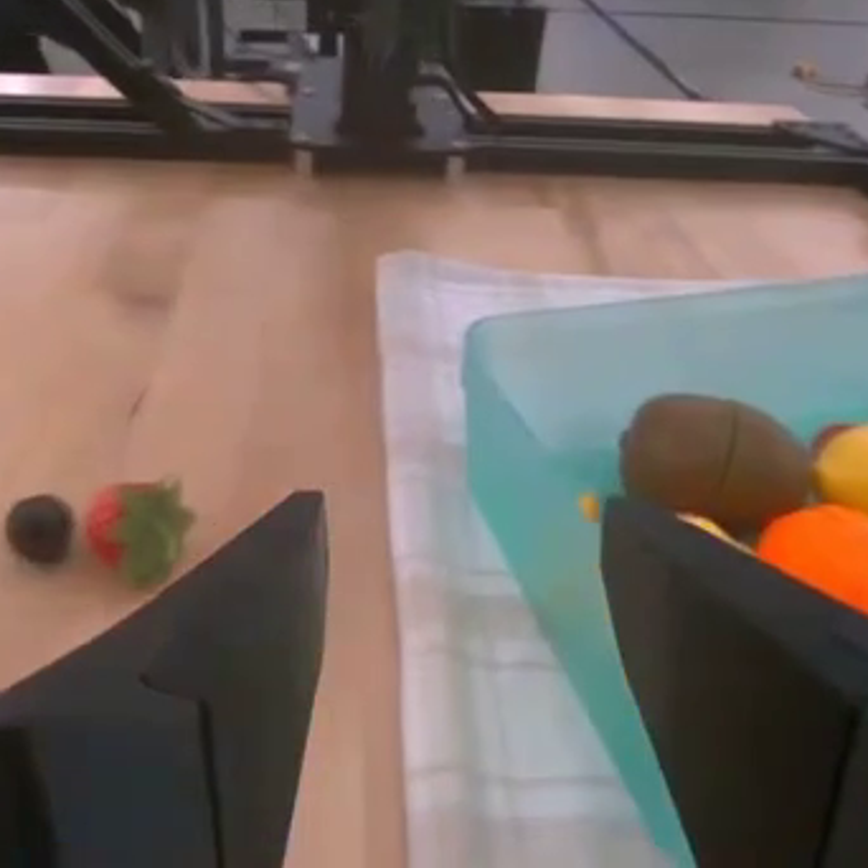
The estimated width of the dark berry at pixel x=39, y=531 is 23 mm.
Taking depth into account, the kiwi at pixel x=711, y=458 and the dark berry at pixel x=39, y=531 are 237 mm apart.
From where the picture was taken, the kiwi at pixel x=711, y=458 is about 285 mm away.
